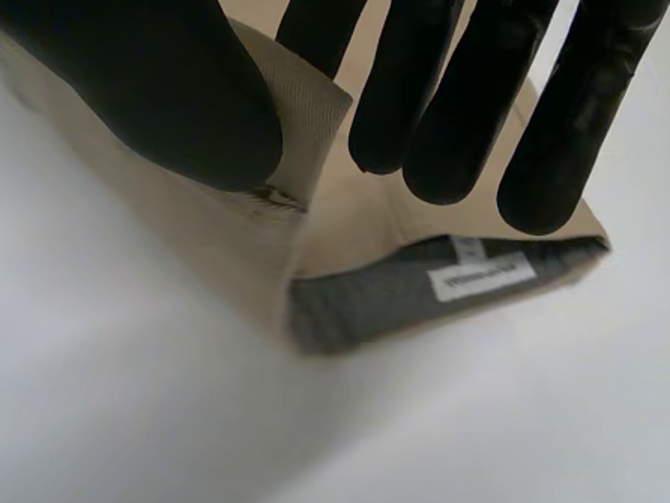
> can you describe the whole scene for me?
black fingers reach in from the top over a tan piece of clothing with a dark grey inner band and a white tag. it's lying on a plain white surface, and parts of the picture are blurry.
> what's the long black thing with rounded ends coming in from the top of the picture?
black robot or gripper fingers
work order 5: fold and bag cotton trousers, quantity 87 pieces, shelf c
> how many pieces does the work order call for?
87 pieces
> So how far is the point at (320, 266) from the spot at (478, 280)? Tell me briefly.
About 8.8 centimeters.
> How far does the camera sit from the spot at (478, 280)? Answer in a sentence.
I'd estimate 31.0 centimeters.
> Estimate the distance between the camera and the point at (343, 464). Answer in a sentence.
Its depth is about 25.2 centimeters.
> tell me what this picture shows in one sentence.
a close-up of black gripper fingers over a tan garment with a grey lining on a white surface.
